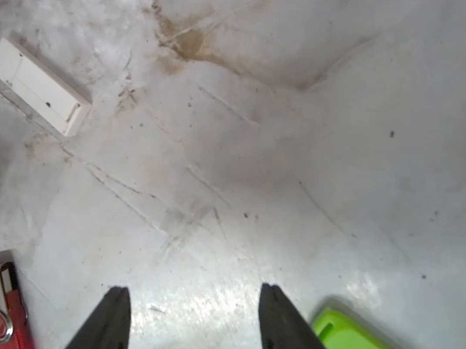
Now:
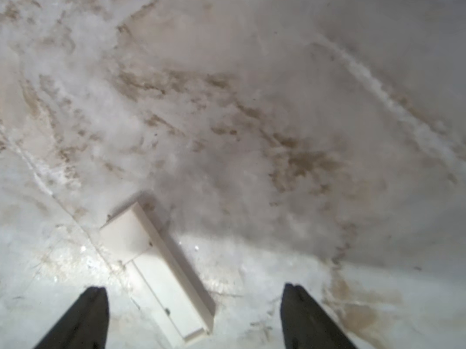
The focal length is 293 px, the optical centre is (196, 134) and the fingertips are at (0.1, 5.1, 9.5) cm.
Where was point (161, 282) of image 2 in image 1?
[36, 82]
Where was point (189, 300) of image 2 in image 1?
[63, 89]
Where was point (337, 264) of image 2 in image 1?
[156, 8]
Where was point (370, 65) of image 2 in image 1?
out of view
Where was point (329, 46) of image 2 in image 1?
out of view
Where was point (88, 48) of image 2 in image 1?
out of view
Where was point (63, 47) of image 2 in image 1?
out of view
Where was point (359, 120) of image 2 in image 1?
out of view
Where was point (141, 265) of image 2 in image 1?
[20, 76]
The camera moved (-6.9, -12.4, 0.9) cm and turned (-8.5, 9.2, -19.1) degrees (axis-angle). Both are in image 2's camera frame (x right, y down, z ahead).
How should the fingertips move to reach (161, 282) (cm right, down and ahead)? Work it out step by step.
Same point in image 1: (36, 82)
Lens distortion: small
Corrected for the turn = (36, 82) rotated by (8.5, -9.2, 19.1) degrees = (-3, -40)
Shift in y = -40 − 282 = -322 px
Pixels from centre = -40 − 134 = -174 px
Depth = (focal length × move down − pixels from centre × move ahead) ÷ shift = (293 × (-12.4) − (-174) × 0.9) ÷ (-322) = (-3633.2 − (-156.6)) ÷ (-322) = -3476.6 ÷ (-322) = 10.8 cm
Right of the camera ≈ -1.3 cm
Down from the camera ≈ 5.1 cm
Offset = (right, down, depth) − fingertips = (-1.3, 5.1, 10.8) − (0.1, 5.1, 9.5) = (-1.4, 0.0, 1.3) cm
Would closing now pinch that exact spot? maybe
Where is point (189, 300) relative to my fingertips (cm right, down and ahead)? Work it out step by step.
Same point in image 1: (63, 89)
Lens distortion: small
Corrected for the turn = (63, 89) rotated by (8.5, -9.2, 19.1) degrees = (28, -19)
Shift in y = -19 − 300 = -319 px
Pixels from centre = -19 − 134 = -153 px
Depth = (focal length × move down − pixels from centre × move ahead) ÷ shift = (293 × (-12.4) − (-153) × 0.9) ÷ (-319) = (-3633.2 − (-137.7)) ÷ (-319) = -3495.5 ÷ (-319) = 11.0 cm
Right of the camera ≈ -0.3 cm
Down from the camera ≈ 5.9 cm
Offset = (right, down, depth) − fingertips = (-0.3, 5.9, 11.0) − (0.1, 5.1, 9.5) = (-0.4, 0.8, 1.5) cm
Would closing now pinch that exact spot? maybe
